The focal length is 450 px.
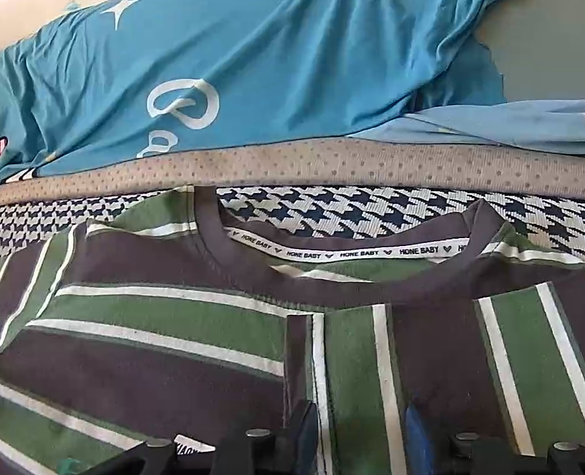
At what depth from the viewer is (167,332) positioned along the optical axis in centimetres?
22.0

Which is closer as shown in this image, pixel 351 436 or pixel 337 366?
pixel 351 436

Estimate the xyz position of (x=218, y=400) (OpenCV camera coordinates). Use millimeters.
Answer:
(-33, 68, 185)

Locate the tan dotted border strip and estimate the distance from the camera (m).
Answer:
[418,170], 0.296 m

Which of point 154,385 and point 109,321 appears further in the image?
point 109,321

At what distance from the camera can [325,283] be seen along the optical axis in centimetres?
22.8

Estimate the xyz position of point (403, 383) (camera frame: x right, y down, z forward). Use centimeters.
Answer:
(4.4, 5.8, 17.2)

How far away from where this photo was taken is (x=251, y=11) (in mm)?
336

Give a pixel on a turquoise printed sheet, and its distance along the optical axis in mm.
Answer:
[266, 48], 338 mm

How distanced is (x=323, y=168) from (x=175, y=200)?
10.5 centimetres

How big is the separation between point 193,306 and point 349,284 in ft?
0.27

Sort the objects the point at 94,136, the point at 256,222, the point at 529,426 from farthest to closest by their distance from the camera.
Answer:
the point at 94,136 > the point at 256,222 > the point at 529,426

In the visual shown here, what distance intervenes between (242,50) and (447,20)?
15.7 cm

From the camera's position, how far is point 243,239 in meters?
0.27

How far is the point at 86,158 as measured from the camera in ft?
1.38

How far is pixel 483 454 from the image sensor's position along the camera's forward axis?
77mm

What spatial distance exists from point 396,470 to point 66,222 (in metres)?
0.34

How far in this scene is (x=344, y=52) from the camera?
320 mm

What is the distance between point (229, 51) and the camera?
13.79 inches
